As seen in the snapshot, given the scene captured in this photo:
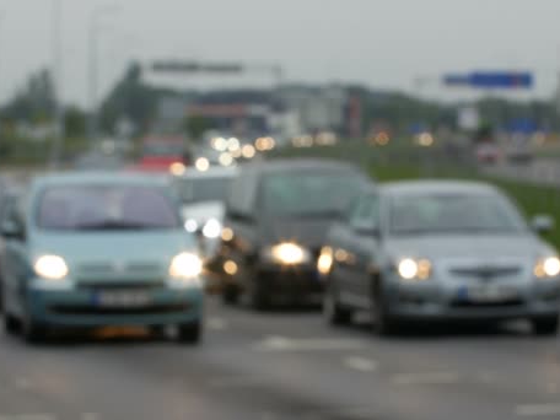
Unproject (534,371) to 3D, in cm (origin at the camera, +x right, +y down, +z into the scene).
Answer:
(196, 124, 1579)

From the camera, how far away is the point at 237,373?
1606cm

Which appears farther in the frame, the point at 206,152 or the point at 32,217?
the point at 206,152

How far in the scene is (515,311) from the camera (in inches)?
752

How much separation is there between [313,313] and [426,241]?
4510mm

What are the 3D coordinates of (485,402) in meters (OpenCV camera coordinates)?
(1.36, 1.27, 13.55)

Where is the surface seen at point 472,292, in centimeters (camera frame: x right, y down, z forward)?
(178, 77, 1903)

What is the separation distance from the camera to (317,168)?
25812 millimetres

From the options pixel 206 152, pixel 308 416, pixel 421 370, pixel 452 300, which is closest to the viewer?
pixel 308 416

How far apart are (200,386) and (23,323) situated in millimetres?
4721

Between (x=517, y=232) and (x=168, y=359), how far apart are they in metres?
4.38

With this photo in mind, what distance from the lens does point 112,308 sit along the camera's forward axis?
18.7 metres

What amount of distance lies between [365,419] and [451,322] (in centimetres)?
696

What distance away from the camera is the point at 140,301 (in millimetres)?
18673

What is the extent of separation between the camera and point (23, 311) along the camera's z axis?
19.3 meters

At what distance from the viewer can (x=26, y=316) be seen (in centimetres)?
1913

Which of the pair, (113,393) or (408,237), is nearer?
(113,393)

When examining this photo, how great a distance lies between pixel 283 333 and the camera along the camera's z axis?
20.7m

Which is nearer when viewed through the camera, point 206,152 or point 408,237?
point 408,237

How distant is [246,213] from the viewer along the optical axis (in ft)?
83.2

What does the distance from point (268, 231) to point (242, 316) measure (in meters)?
1.28

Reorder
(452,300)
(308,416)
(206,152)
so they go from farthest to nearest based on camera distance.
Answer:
(206,152) → (452,300) → (308,416)

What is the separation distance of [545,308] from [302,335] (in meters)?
2.55
